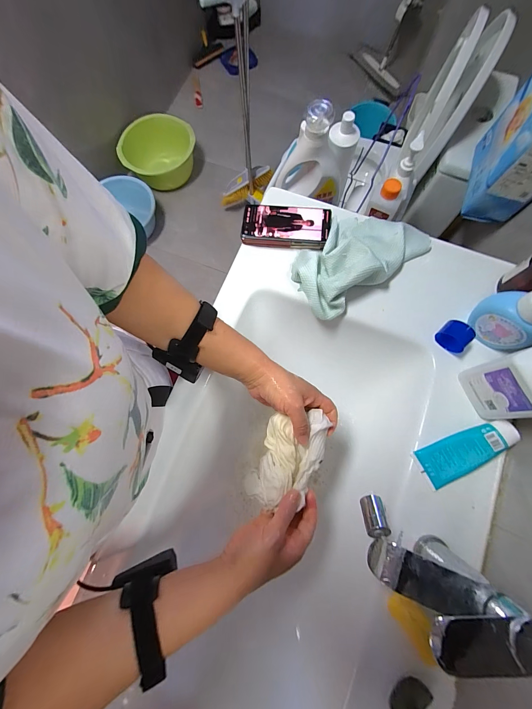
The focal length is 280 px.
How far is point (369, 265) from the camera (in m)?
0.455
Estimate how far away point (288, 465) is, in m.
0.365
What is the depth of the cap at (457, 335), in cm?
45.2
